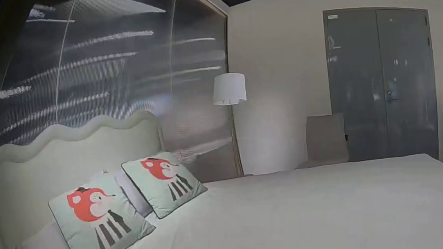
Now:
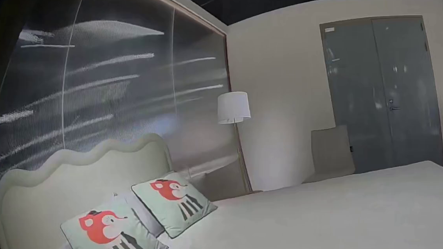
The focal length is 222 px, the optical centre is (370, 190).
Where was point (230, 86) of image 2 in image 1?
[227, 68]
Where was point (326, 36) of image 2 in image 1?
[329, 23]
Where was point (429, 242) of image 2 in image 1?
[425, 235]
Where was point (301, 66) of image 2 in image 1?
[301, 52]
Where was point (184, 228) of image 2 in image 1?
[172, 208]
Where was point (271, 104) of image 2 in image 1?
[268, 89]
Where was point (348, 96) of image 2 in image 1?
[347, 85]
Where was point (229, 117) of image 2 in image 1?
[224, 98]
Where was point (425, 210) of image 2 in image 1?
[421, 202]
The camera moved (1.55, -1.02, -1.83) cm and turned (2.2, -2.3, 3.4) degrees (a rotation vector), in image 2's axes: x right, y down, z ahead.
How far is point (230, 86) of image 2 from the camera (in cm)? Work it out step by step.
Match in image 1: (227, 68)
Lens distortion: too large to triangulate
Estimated depth ~ 253.4 cm
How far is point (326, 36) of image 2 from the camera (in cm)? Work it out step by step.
Match in image 1: (329, 23)
Lens distortion: too large to triangulate
Estimated depth ~ 250.6 cm
